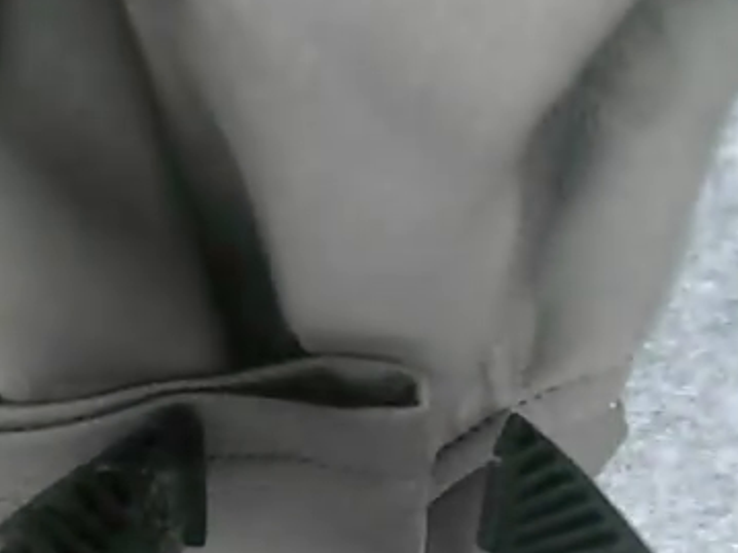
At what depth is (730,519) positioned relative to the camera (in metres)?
0.162

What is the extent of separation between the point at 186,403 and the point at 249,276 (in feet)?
0.067

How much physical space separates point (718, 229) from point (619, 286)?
0.015 m

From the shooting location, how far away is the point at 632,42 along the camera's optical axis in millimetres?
113

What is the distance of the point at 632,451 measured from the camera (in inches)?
6.05

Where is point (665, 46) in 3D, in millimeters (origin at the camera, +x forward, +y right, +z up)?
(113, 33, 26)

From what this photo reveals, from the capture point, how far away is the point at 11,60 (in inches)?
4.38

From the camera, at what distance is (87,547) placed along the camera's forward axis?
0.327 feet

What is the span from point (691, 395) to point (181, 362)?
7.7 centimetres

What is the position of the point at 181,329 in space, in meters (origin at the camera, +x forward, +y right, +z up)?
(0.131, -0.027, -0.008)

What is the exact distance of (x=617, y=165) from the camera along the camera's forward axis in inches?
4.72

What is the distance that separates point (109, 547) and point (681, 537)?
0.343ft

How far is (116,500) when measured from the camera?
110mm

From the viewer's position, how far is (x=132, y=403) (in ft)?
0.426

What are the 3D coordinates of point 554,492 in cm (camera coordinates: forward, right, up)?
(11.4, 2.2, -2.6)

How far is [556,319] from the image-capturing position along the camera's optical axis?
133mm
